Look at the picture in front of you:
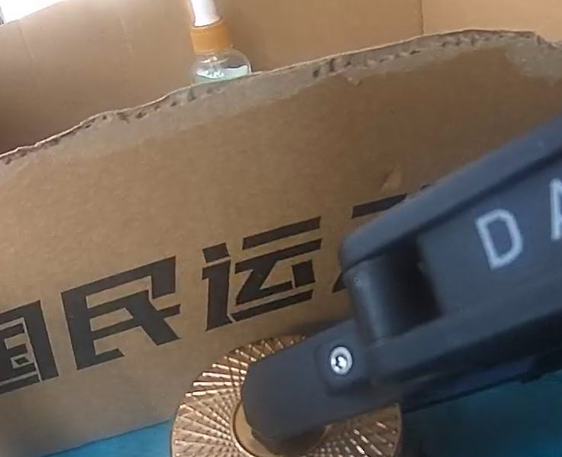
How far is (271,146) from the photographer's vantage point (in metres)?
0.14

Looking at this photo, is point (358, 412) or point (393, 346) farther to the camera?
point (358, 412)

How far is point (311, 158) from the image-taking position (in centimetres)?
14.2

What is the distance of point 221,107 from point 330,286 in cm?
6.8

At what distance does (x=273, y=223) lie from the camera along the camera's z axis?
0.15 meters

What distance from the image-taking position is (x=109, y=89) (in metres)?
0.33

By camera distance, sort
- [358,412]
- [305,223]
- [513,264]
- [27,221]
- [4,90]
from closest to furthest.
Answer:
[513,264] < [358,412] < [27,221] < [305,223] < [4,90]

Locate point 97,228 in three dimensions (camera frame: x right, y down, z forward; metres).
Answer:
(-0.046, -0.001, 0.138)

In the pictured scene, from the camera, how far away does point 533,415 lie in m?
0.17

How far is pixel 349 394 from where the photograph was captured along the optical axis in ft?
0.34

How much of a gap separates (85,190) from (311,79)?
2.32 inches

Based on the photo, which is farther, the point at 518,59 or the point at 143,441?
the point at 143,441

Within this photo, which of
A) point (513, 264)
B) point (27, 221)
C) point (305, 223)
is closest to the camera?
point (513, 264)

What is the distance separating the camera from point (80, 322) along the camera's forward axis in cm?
15.4

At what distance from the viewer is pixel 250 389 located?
123 millimetres

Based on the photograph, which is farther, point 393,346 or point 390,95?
point 390,95

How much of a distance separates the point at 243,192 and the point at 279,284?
0.114 feet

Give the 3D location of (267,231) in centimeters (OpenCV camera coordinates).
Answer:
(-0.4, 0.1, 15.2)

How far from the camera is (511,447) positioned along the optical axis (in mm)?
162

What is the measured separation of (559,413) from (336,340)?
0.367 feet

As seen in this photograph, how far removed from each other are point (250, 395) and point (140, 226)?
51 mm

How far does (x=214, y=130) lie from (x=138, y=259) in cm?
4.1

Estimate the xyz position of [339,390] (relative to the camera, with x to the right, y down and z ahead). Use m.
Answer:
(0.011, 0.030, 0.104)
